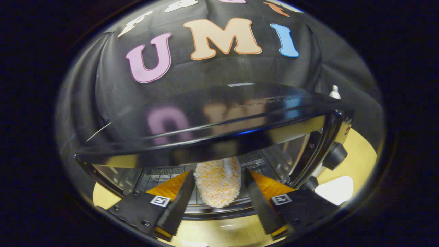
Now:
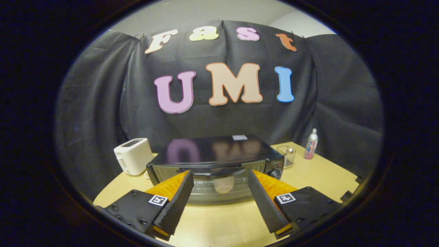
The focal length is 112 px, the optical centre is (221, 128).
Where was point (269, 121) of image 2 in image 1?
[274, 78]
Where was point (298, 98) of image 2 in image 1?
[303, 55]
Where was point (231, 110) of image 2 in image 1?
[222, 65]
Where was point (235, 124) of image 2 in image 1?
[230, 79]
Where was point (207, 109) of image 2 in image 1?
[191, 67]
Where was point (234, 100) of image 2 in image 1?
[225, 52]
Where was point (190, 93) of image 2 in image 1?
[167, 53]
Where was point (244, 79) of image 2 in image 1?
[234, 31]
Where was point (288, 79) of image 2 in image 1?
[288, 36]
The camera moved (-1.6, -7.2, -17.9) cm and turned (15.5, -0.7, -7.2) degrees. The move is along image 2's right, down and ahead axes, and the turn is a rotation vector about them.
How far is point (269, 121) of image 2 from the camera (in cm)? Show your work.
Same point in image 1: (274, 78)
Lens distortion: too large to triangulate
Depth by eye ≈ 73.9 cm
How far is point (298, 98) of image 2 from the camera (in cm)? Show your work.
Same point in image 1: (303, 55)
Lens distortion: too large to triangulate
Depth by eye ≈ 69.7 cm
